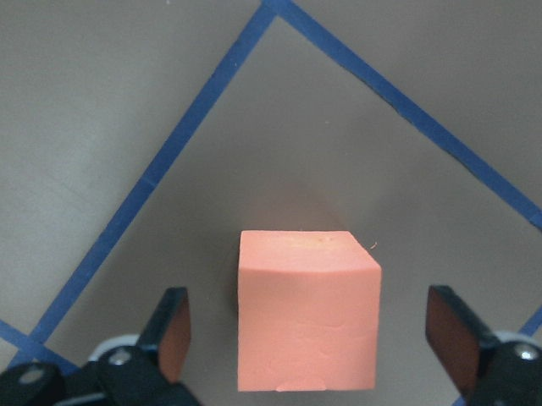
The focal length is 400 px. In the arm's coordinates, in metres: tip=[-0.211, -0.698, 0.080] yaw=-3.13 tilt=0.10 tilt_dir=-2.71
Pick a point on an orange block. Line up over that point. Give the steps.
Orange block: at (306, 321)
Spot straight below the gripper: (301, 284)
Gap right in the image ≈ 0.003 m
Gap up in the image ≈ -0.017 m
Image right, in the arm's axes = (cos(yaw), sin(yaw)) = (cos(-3.13), sin(-3.13)) = (-1.000, -0.012)
Image up, in the arm's axes = (-sin(yaw), cos(yaw)) = (0.012, -1.000)
Move = gap right × image right + gap up × image up = 0.003 × (-1.000, -0.012) + (-0.017) × (0.012, -1.000) = (-0.003, 0.017) m
New position = tip + move = (-0.211, -0.698) + (-0.003, 0.017) = (-0.214, -0.681) m
Length of the move = √((-0.003)² + 0.017²) = 0.017 m
Lined up before moving (within 0.02 m)? 0.017 < 0.02, so yes
